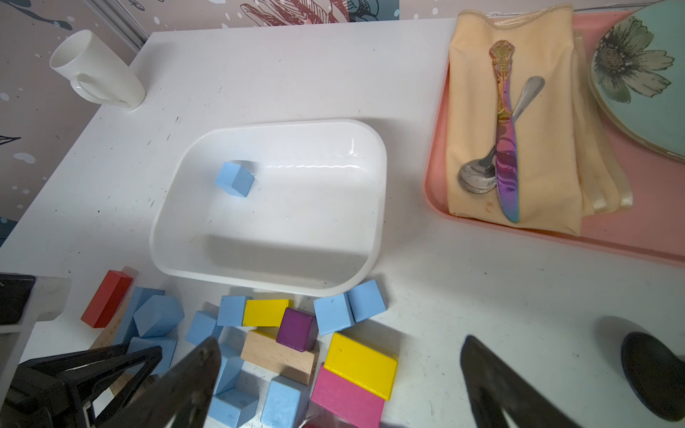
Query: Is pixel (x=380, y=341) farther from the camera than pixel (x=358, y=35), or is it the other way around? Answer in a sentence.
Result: Pixel (x=358, y=35) is the farther one.
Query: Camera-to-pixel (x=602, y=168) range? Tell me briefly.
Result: About 220 millimetres.
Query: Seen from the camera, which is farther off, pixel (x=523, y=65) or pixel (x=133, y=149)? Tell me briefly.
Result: Pixel (x=133, y=149), by depth.
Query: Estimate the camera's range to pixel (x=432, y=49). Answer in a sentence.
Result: The camera is 338 millimetres from pixel (x=432, y=49).
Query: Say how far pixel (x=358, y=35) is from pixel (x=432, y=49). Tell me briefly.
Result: Approximately 123 millimetres.
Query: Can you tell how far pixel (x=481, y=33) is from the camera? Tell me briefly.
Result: Depth: 300 millimetres.
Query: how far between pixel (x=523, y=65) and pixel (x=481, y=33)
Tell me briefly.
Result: Approximately 63 millimetres.
